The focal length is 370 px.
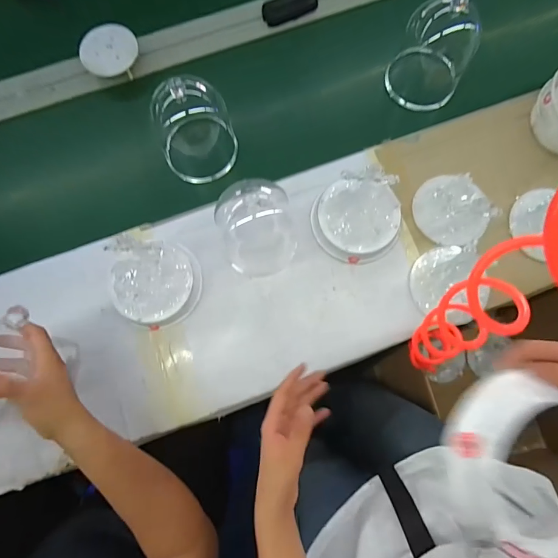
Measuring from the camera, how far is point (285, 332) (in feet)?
2.086

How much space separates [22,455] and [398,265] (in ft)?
2.208

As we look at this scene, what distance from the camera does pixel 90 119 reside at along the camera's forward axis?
734 millimetres

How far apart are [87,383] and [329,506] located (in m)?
0.429

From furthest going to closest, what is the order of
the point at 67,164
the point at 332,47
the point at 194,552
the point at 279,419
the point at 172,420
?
the point at 67,164 → the point at 332,47 → the point at 172,420 → the point at 194,552 → the point at 279,419

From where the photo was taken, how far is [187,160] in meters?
0.641

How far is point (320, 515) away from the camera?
550 millimetres

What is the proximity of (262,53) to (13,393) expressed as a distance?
635 mm

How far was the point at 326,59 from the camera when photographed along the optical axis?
674 mm

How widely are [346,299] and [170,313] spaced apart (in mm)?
296

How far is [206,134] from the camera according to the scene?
2.053 ft

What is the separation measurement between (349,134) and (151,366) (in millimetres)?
571

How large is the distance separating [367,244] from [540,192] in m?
0.328

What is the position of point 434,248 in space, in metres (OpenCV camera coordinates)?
(0.267, -0.052, 0.632)

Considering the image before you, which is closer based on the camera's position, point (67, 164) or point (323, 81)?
point (323, 81)

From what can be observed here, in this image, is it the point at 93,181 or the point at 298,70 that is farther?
the point at 93,181

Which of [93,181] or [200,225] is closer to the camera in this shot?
[200,225]

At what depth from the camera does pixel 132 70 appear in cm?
68.8

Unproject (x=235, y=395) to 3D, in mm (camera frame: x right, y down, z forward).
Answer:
(-72, 192, 608)

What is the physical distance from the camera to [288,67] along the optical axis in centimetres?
66.7

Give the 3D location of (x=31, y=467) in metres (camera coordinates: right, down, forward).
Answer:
(-0.394, 0.301, 0.588)

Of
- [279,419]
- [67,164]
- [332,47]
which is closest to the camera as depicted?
[279,419]

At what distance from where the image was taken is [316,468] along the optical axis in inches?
25.96
